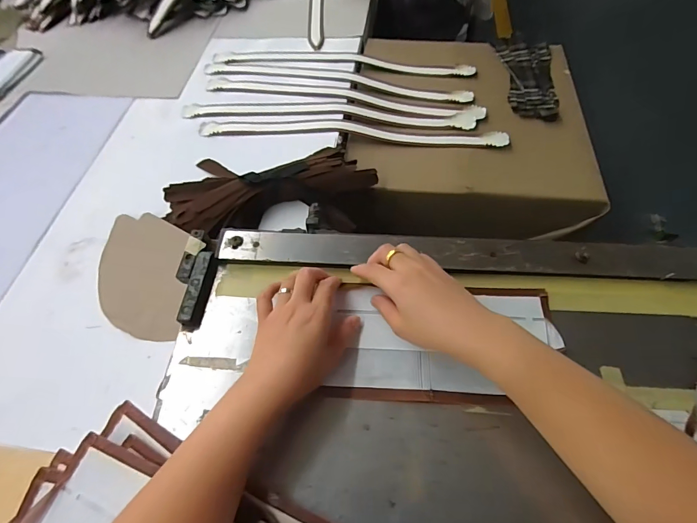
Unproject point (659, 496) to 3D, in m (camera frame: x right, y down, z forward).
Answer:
(0.188, 0.142, 0.232)

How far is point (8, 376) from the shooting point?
0.511 metres

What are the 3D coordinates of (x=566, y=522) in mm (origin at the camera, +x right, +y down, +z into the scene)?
(167, 200, 293)

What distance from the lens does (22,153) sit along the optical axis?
0.735 m

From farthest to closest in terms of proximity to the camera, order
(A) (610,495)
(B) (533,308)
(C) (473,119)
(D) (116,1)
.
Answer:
(D) (116,1) > (C) (473,119) > (B) (533,308) > (A) (610,495)

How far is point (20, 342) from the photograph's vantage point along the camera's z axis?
0.539 meters

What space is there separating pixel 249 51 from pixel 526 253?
785mm

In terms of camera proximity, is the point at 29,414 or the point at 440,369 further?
the point at 29,414

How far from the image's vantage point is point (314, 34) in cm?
89.3

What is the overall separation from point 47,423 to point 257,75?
2.361 feet

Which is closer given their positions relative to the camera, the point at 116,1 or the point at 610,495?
the point at 610,495

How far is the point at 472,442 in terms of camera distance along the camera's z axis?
32.1 cm

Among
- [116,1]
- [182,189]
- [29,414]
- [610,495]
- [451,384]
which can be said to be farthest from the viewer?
[116,1]

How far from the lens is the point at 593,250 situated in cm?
39.5

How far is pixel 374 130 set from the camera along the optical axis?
734 millimetres

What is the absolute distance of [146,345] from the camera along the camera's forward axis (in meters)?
0.520

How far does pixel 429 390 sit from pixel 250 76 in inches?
29.93

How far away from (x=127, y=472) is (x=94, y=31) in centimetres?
106.5

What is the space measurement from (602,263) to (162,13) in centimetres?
106.9

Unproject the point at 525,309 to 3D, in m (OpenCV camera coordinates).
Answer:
(0.176, 0.048, 0.381)

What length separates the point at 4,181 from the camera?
70.0 cm

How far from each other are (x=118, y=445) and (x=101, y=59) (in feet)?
2.990
